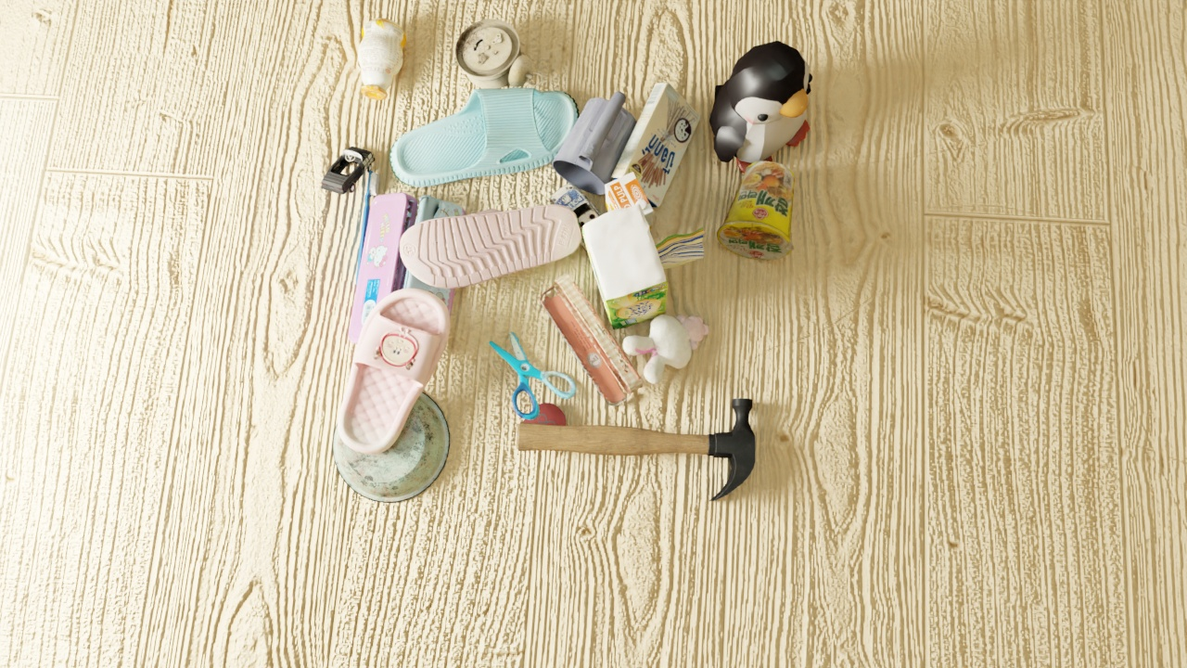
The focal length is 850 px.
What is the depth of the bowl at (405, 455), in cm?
111.8
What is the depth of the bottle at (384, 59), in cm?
120.8
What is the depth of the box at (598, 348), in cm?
112.6
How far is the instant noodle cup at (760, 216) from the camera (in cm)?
113.4
